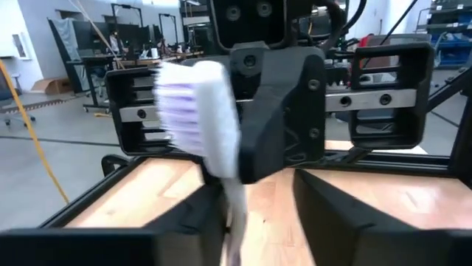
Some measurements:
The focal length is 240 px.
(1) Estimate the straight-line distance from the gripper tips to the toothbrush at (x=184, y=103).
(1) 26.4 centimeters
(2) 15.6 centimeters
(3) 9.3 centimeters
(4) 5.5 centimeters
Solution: 4
